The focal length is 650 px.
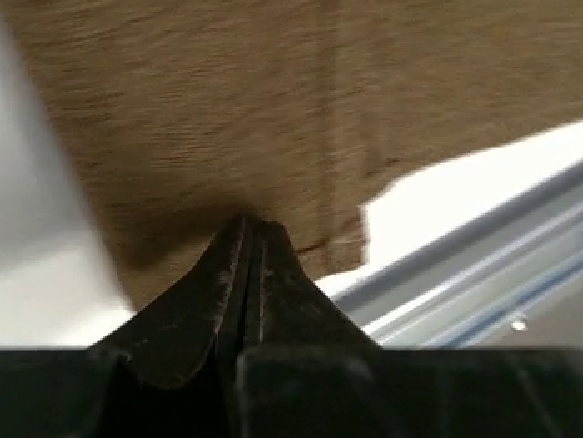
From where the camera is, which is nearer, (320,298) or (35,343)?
(320,298)

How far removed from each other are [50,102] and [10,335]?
0.066 m

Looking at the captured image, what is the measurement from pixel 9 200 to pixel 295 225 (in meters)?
0.073

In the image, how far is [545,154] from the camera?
23.8 centimetres

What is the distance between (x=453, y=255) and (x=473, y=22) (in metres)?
0.116

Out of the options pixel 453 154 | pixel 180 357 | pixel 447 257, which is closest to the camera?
pixel 180 357

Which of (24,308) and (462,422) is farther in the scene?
(24,308)

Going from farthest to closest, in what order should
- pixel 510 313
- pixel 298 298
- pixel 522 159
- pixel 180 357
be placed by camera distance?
pixel 510 313 → pixel 522 159 → pixel 298 298 → pixel 180 357

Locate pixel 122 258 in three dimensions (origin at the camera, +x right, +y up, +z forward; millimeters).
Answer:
(-40, -9, 155)

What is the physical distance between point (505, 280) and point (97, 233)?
205mm

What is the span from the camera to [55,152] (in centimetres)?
12.7

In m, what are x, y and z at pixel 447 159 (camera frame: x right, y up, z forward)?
(0.046, 0.018, 0.194)

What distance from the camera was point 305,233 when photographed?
176mm

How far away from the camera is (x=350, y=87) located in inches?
5.97

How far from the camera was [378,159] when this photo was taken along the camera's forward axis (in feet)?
0.572

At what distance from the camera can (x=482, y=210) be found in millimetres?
243

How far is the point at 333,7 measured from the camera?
0.437ft

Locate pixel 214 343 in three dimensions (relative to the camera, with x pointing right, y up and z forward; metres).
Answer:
(-0.009, -0.015, 0.080)

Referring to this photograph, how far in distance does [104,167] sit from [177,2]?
38 millimetres

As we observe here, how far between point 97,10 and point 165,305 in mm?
53

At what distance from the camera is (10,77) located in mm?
110

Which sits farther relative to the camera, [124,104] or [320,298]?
[124,104]

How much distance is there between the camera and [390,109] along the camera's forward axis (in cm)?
16.4
